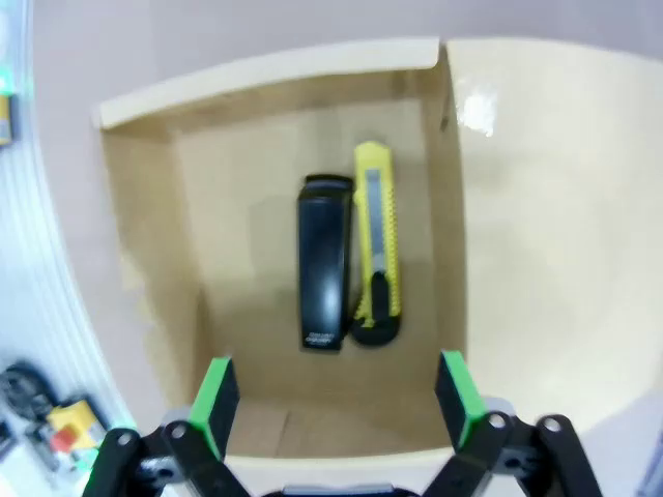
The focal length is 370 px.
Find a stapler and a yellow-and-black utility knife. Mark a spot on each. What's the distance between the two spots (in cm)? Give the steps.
Stapler: at (322, 264), depth ~ 23.4 cm
Yellow-and-black utility knife: at (375, 243), depth ~ 25.4 cm
Difference across the image ~ 3.8 cm
Depth difference = 25.4 - 23.4 = 2.0 cm
Distance = sqrt(difference across the image**2 + depth difference**2) = sqrt(3.8**2 + 2.0**2) = 4.3 cm
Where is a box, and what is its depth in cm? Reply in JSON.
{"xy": [146, 238], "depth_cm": 22.0}
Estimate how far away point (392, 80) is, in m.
0.23
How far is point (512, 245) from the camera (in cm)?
17.0
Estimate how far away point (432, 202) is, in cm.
24.3
